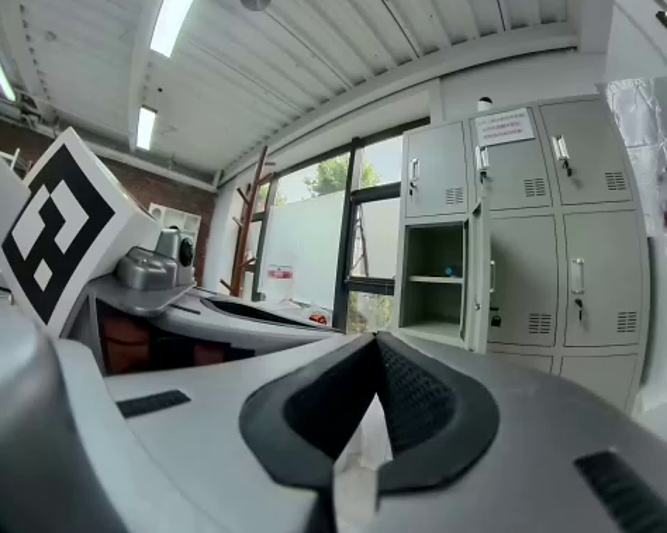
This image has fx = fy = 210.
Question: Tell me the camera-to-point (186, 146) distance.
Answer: ~3.046 meters.

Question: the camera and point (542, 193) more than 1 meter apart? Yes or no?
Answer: No.

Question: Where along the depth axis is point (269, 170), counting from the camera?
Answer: ~3.240 meters.

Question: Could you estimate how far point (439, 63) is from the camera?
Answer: ~1.020 meters.

